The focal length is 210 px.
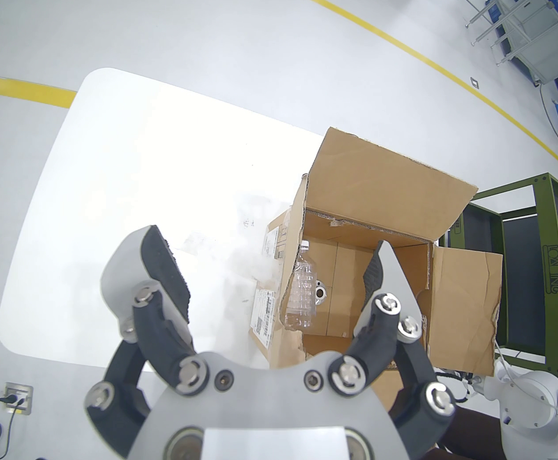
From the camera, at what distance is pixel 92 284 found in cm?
35.6

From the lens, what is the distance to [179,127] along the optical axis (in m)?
0.45

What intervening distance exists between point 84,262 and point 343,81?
1765 millimetres

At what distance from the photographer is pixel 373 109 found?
1.51m

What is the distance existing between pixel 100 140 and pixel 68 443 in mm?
571

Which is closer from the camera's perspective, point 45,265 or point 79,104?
point 45,265

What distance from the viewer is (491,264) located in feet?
1.25

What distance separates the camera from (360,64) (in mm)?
1553

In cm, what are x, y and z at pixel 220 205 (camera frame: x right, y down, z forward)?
(-12.8, -5.3, 45.6)

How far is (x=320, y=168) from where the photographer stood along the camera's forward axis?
11.87 inches

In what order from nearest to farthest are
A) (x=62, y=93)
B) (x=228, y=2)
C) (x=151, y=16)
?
(x=62, y=93), (x=151, y=16), (x=228, y=2)

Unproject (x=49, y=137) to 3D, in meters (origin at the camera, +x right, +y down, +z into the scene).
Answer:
(-1.052, -0.428, 0.855)

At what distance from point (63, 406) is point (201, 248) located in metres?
0.37

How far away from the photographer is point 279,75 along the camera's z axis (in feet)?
4.27

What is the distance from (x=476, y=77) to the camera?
216.1 cm

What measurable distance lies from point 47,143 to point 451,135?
2.73 meters

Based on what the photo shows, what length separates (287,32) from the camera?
4.522 ft

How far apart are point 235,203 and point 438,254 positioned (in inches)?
16.81

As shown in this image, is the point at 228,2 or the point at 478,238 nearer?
the point at 478,238

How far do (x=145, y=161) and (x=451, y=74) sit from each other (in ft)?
9.44

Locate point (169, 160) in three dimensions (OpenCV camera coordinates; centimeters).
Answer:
(-23.2, -14.7, 43.6)

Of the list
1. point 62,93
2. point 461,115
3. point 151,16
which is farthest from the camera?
point 461,115

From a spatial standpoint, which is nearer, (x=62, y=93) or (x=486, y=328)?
(x=486, y=328)
